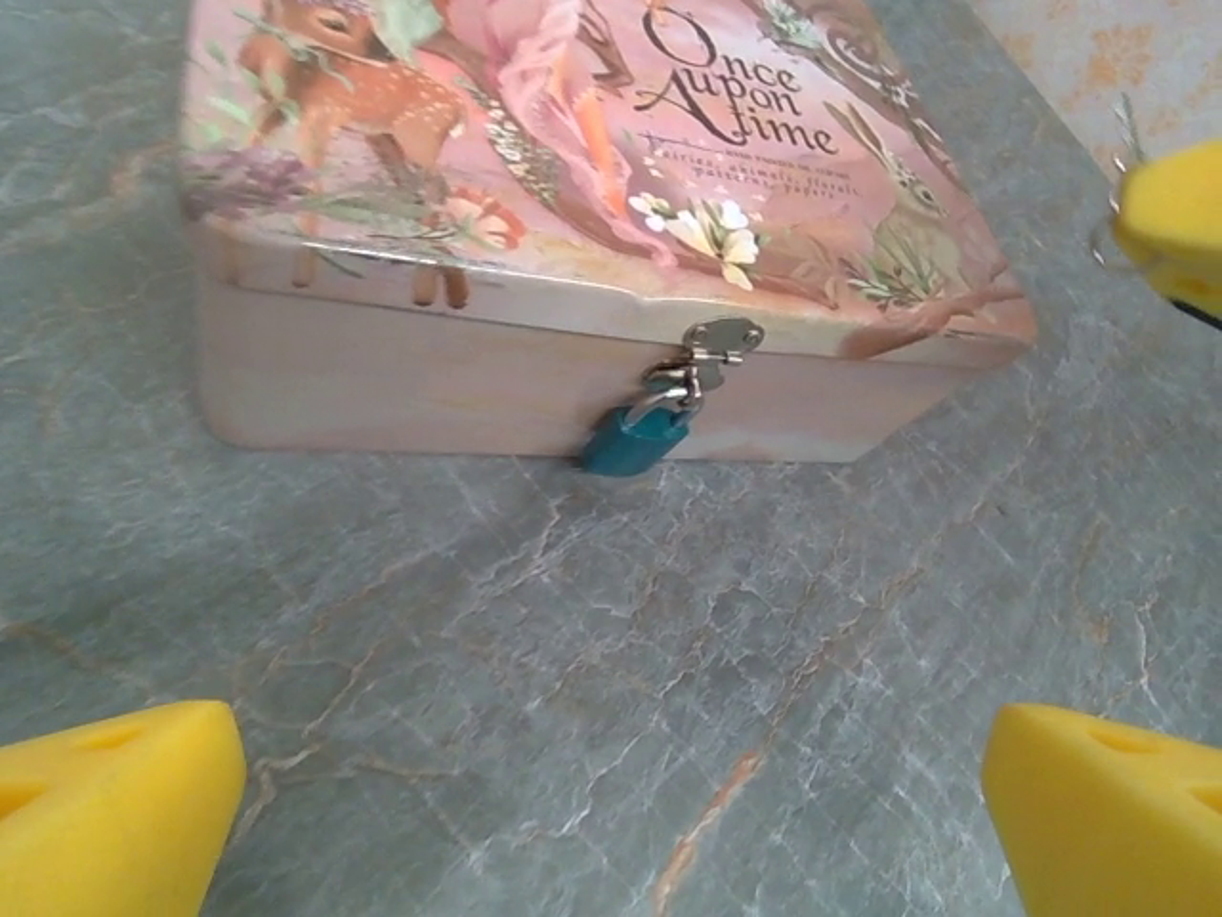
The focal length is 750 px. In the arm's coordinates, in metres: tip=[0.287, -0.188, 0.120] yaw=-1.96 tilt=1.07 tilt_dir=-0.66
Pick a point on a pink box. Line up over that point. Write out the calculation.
Pink box: at (472, 211)
Spot straight below the gripper: (418, 825)
Gap right in the image ≈ -0.022 m, after correcting for the viewing angle (in raw pixels, the point is right of the landing spot)
Gap up in the image ≈ 0.111 m
Image right, in the arm's axes = (cos(yaw), sin(yaw)) = (cos(-1.96), sin(-1.96)) = (-0.379, -0.925)
Image up, in the arm's axes = (-sin(yaw), cos(yaw)) = (0.925, -0.379)
Move = gap right × image right + gap up × image up = -0.022 × (-0.379, -0.925) + 0.111 × (0.925, -0.379) = (0.111, -0.022) m
New position = tip + move = (0.287, -0.188) + (0.111, -0.022) = (0.398, -0.210) m
Length of the move = √(0.111² + (-0.022)²) = 0.113 m
Already lined up (within 0.02 m)? 0.113 ≥ 0.02, so no
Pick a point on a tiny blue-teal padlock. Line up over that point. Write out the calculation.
Tiny blue-teal padlock: at (634, 438)
Spot straight below the gripper: (418, 825)
Gap right in the image ≈ 0.041 m
Gap up in the image ≈ 0.099 m
Image right, in the arm's axes = (cos(yaw), sin(yaw)) = (cos(-1.96), sin(-1.96)) = (-0.379, -0.925)
Image up, in the arm's axes = (-sin(yaw), cos(yaw)) = (0.925, -0.379)
Move = gap right × image right + gap up × image up = 0.041 × (-0.379, -0.925) + 0.099 × (0.925, -0.379) = (0.076, -0.075) m
New position = tip + move = (0.287, -0.188) + (0.076, -0.075) = (0.363, -0.263) m
Length of the move = √(0.076² + (-0.075)²) = 0.107 m
Already lined up (within 0.02 m)? 0.107 ≥ 0.02, so no
